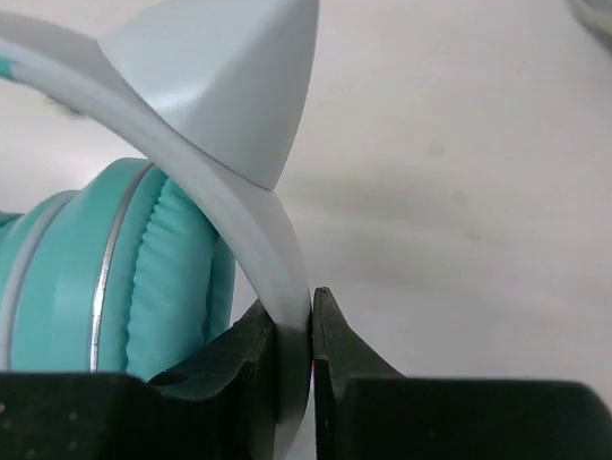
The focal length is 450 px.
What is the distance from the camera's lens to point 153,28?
0.094 metres

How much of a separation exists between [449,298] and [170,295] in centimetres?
25.0

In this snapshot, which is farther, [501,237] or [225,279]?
[501,237]

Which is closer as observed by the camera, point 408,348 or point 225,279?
point 225,279

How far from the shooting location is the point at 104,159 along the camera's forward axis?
32.0cm

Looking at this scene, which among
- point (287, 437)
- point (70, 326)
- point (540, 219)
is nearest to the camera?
point (70, 326)

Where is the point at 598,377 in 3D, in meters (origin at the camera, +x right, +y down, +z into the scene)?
(0.205, 0.103, 0.301)

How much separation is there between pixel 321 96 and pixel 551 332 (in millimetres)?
230

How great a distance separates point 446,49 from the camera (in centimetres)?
31.1

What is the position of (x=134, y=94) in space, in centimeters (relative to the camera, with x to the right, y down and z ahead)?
(-3.5, -2.7, 9.1)

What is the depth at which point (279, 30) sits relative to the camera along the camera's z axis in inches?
3.78

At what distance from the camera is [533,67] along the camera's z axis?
30.8 centimetres

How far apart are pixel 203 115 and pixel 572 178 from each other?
29.8 cm

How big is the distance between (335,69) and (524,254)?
185 millimetres

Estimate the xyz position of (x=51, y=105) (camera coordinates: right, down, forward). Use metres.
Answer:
(-0.184, -0.089, 0.323)

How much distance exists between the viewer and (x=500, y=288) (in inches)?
12.03

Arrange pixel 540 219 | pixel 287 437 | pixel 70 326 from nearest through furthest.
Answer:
1. pixel 70 326
2. pixel 287 437
3. pixel 540 219

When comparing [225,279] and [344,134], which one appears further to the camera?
[344,134]

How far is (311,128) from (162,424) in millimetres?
285

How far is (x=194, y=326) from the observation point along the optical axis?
0.327ft

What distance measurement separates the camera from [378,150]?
1.022ft

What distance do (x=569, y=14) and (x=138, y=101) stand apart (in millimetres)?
333

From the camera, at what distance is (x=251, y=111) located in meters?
0.098
